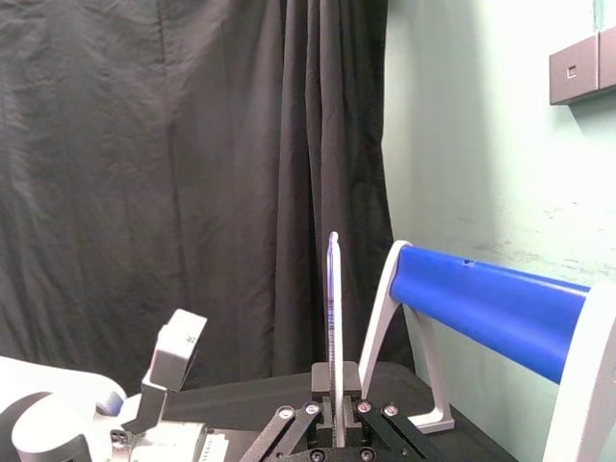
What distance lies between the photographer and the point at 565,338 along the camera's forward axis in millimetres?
258

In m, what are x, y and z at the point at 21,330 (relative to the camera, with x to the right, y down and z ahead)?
(-1.017, 0.328, 1.315)

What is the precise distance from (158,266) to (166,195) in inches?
9.17

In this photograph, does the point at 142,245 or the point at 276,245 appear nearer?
the point at 276,245

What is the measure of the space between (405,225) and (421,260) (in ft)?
2.819

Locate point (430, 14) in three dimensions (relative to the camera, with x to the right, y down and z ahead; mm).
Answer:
(332, -621, 1049)

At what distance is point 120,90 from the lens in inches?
47.56

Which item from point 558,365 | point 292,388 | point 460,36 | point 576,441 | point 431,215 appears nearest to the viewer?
point 576,441

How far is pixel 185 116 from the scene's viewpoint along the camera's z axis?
118.4 cm

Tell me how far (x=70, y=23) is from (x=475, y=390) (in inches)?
64.66

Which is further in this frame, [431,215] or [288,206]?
[431,215]

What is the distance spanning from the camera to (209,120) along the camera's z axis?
117.2 cm

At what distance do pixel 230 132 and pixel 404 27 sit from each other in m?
0.640

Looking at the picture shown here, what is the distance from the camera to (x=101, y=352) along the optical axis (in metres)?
1.297

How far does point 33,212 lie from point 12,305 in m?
0.339

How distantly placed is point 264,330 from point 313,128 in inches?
24.06

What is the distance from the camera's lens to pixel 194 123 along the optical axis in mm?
1181

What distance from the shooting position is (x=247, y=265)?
1.164 metres

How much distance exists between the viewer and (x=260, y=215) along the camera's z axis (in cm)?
114.2

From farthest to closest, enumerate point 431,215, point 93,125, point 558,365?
point 93,125
point 431,215
point 558,365

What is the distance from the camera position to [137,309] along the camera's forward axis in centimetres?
126.8

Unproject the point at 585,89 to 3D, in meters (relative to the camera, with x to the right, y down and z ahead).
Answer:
(0.433, -0.234, 0.594)

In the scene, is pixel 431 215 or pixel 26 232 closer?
pixel 431 215
